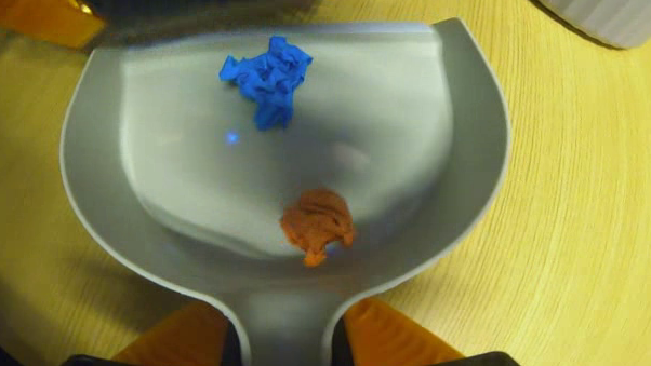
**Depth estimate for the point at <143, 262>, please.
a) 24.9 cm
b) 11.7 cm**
b) 11.7 cm

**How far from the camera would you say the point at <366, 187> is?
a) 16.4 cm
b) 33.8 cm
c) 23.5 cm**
a) 16.4 cm

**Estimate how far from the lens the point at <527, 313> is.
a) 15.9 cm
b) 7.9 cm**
a) 15.9 cm

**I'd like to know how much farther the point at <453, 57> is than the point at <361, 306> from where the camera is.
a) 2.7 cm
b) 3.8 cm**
b) 3.8 cm

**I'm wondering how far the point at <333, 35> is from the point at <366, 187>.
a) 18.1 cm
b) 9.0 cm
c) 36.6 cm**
b) 9.0 cm

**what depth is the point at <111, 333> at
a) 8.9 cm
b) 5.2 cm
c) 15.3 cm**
c) 15.3 cm

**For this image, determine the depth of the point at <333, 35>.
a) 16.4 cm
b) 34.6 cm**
a) 16.4 cm

